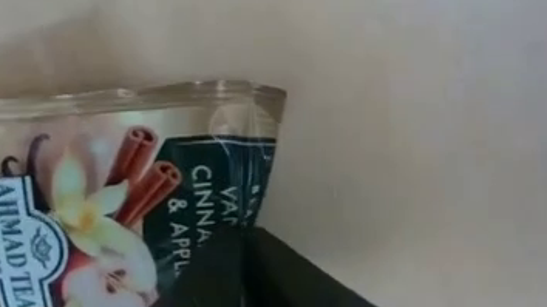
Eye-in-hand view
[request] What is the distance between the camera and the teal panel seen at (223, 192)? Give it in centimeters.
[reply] The teal panel seen at (223, 192) has a depth from the camera of 9.5 centimeters.
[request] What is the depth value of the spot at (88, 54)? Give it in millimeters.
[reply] Along the camera's viewing axis, the spot at (88, 54) is 93 millimeters out.
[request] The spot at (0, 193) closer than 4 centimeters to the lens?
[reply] No.
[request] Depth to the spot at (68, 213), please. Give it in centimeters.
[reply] Seen from the camera, the spot at (68, 213) lies at a depth of 9.3 centimeters.
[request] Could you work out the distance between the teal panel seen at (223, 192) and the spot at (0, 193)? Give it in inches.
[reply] The actual distance between the teal panel seen at (223, 192) and the spot at (0, 193) is close to 1.7 inches.
